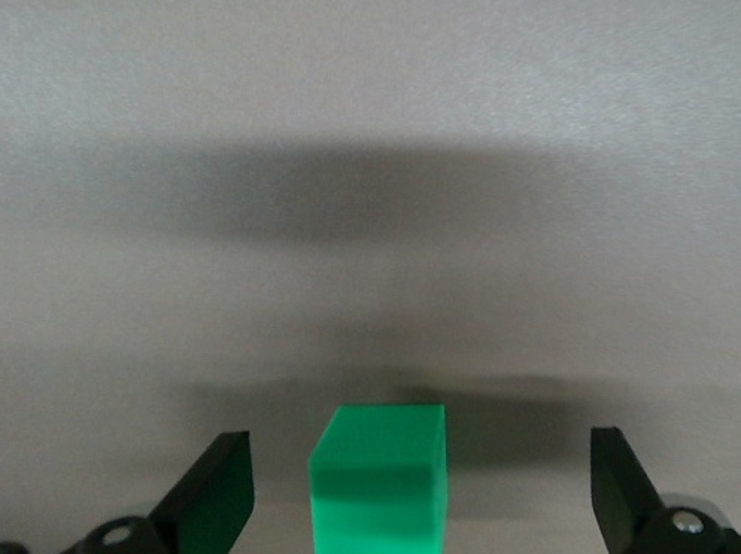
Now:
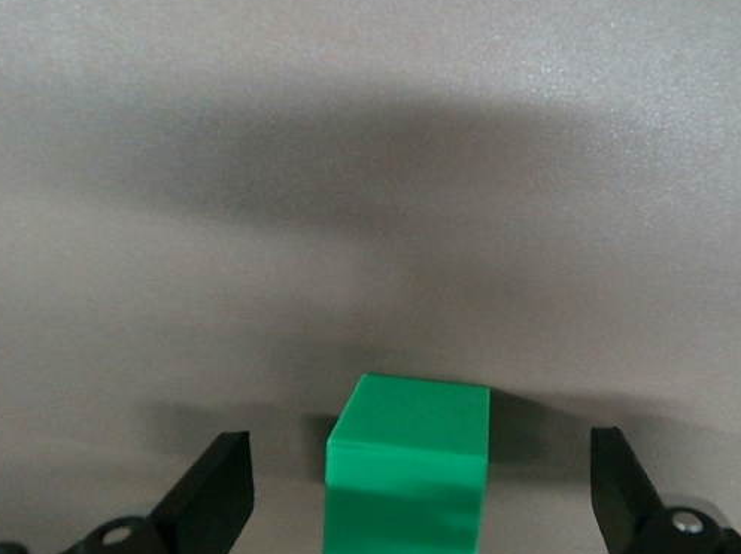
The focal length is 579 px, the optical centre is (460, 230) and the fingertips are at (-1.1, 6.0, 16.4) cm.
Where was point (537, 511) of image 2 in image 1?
[536, 489]
